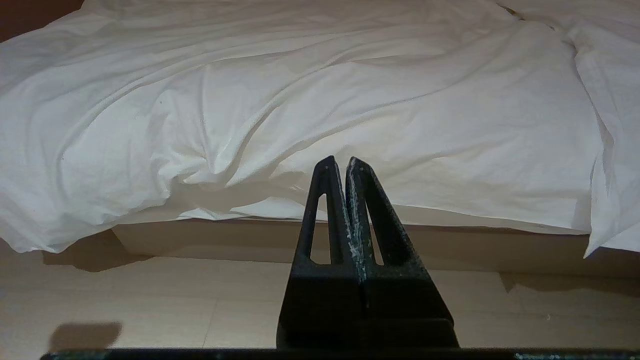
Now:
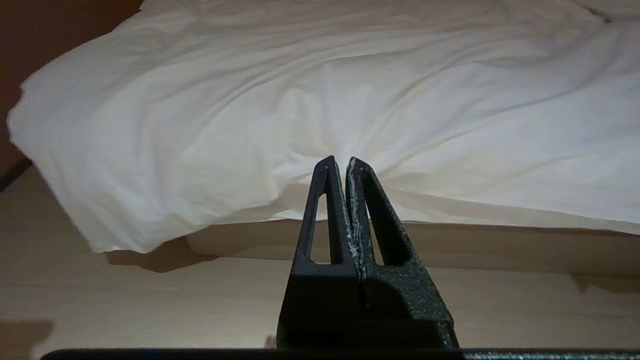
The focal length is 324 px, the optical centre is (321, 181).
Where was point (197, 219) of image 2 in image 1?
[97, 219]
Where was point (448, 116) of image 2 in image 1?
[321, 115]
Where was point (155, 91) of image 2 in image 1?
[43, 93]
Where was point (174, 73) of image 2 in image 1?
[64, 75]
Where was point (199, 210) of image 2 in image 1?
[95, 210]
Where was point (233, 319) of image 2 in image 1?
[157, 318]
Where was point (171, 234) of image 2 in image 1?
[74, 234]
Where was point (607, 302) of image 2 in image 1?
[532, 300]
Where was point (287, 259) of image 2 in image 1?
[221, 258]
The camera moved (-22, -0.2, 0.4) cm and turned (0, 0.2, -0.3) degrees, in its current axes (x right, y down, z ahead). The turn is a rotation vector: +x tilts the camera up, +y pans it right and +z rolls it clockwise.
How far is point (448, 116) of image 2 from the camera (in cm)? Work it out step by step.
In image 1: (321, 115)
Lens distortion: small
Without the rotation = (321, 115) rotated by (0, -0.2, 0.3) degrees = (320, 115)
Parallax in x = 320 - 448 = -128 px
Pixels from centre = 320 - 321 = -1 px
Depth = (focal length × move right - pixels from centre × move ahead) / parallax = (324 × (-22) - (-1) × 0.4) / (-128) = (-7128 - (-0.4)) / (-128) = -7127.6 / (-128) = 55.7 cm
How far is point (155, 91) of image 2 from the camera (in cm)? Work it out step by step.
In image 1: (43, 93)
Lens distortion: small
Without the rotation = (43, 93) rotated by (0, -0.2, 0.3) degrees = (41, 91)
Parallax in x = 41 - 155 = -114 px
Pixels from centre = 41 - 321 = -280 px
Depth = (focal length × move right - pixels from centre × move ahead) / parallax = (324 × (-22) - (-280) × 0.4) / (-114) = (-7128 - (-112)) / (-114) = -7016 / (-114) = 61.5 cm
